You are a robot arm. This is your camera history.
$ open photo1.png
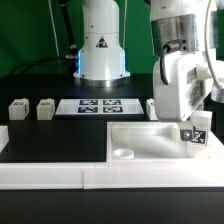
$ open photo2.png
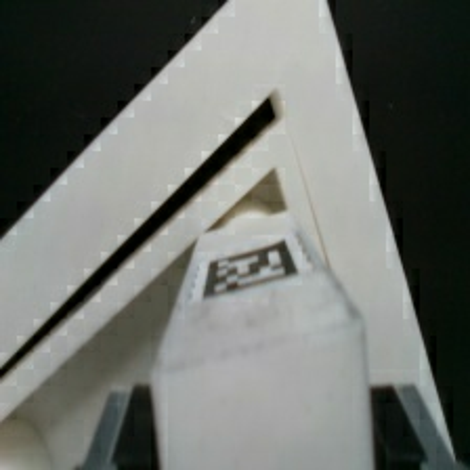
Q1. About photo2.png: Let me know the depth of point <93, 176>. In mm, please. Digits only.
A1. 108

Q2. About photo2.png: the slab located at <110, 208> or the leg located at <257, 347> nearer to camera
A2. leg

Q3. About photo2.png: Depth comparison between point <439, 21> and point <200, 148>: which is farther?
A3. point <439, 21>

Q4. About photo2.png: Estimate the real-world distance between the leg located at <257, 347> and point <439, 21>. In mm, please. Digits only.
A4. 124

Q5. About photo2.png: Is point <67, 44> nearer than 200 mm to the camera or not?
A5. Yes.

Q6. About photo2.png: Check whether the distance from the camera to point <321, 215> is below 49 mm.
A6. No.

